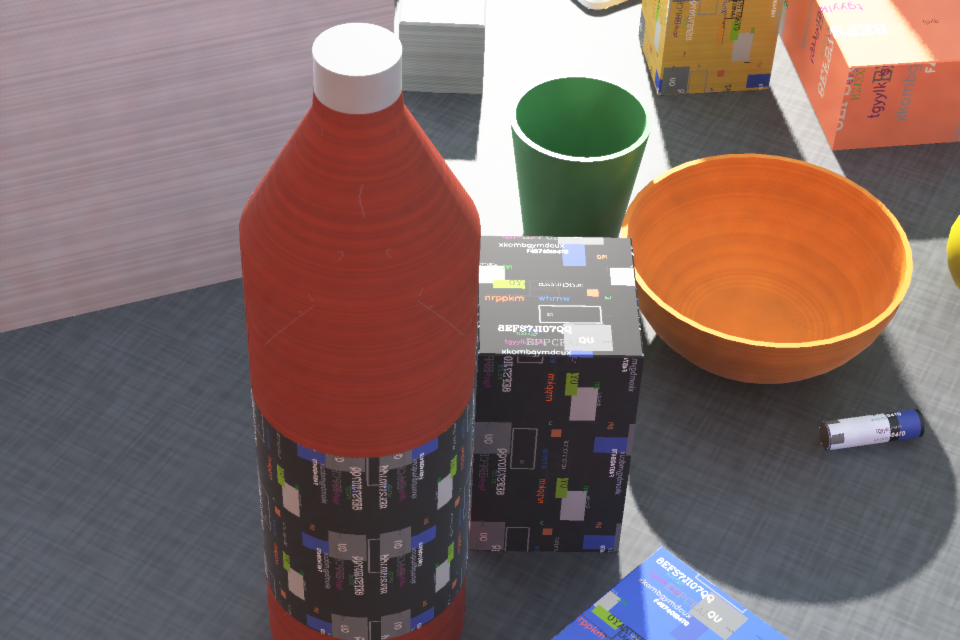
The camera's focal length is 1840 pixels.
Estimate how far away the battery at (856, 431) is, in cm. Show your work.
True span ≈ 5.2 cm
Opposite edges: (820, 436), (923, 422)
Apparent span = sqrt((923 - 820)^2 + (436 - 422)^2) = 104 px
Distance from the camera = focal length * true span / apparent span = 1840 * 5.2 / 104 = 92.0 cm
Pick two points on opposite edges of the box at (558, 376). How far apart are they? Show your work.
True span ≈ 14.9 cm
Opposite edges: (551, 551), (564, 237)
Apparent span = sqrt((564 - 551)^2 + (551 - 237)^2) = 314 px
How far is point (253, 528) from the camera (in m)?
0.865
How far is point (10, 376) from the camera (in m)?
0.931
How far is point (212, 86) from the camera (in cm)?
89.8
